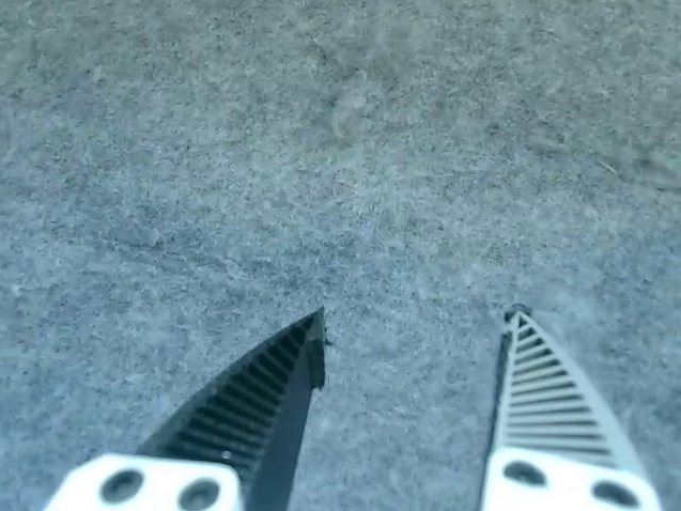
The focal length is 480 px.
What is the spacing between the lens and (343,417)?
181mm

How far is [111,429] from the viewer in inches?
7.16

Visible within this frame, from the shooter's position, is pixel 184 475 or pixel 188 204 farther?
pixel 188 204

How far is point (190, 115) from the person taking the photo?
0.732 feet

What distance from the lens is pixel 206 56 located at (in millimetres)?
233

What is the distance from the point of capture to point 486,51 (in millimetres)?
230

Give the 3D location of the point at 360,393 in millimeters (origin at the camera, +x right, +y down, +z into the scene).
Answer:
(8, 53, 183)

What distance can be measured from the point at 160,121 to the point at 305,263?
97mm

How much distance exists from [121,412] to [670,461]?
0.203 m

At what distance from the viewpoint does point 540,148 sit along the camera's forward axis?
0.213m

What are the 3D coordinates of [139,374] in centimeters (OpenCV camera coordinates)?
(-7.8, 4.6, 18.8)

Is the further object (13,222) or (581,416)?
(13,222)

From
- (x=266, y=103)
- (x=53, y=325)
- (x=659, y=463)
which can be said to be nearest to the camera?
(x=659, y=463)

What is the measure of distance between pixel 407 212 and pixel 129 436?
0.459 feet

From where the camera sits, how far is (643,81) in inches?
8.77

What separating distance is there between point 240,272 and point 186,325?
30 mm

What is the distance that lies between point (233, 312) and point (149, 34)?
0.149m

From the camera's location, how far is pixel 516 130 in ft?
0.710

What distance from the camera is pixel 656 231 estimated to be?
200 millimetres

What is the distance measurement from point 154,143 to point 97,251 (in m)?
0.055

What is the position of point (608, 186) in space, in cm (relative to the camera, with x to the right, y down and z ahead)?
(11.5, -3.0, 20.7)

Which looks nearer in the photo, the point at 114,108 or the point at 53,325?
the point at 53,325

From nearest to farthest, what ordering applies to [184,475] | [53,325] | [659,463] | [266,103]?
[184,475]
[659,463]
[53,325]
[266,103]
